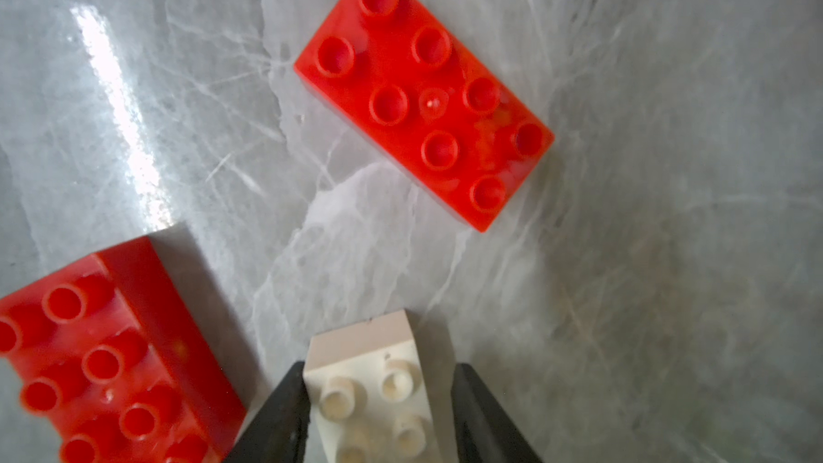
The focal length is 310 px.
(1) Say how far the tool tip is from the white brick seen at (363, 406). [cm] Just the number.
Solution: 1.3
